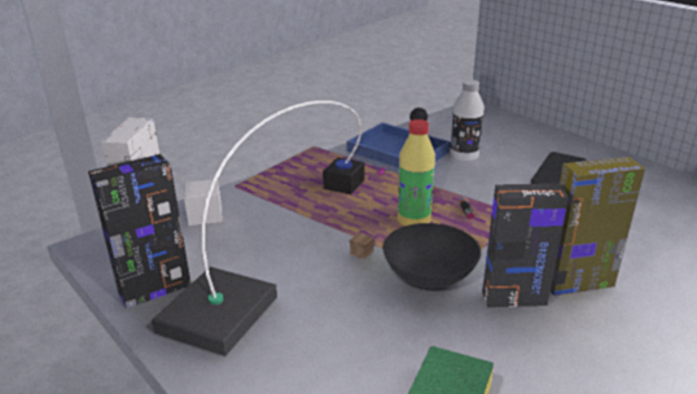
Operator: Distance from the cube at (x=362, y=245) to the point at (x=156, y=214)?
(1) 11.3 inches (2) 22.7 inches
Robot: (1)
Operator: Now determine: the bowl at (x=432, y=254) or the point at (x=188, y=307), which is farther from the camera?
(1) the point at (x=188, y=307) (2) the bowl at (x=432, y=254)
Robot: (2)
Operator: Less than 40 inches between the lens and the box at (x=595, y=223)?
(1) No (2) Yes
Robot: (2)
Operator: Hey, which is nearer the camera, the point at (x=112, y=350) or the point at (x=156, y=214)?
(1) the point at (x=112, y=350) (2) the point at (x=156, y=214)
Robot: (2)
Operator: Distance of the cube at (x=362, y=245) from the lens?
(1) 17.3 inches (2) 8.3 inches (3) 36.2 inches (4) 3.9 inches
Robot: (3)
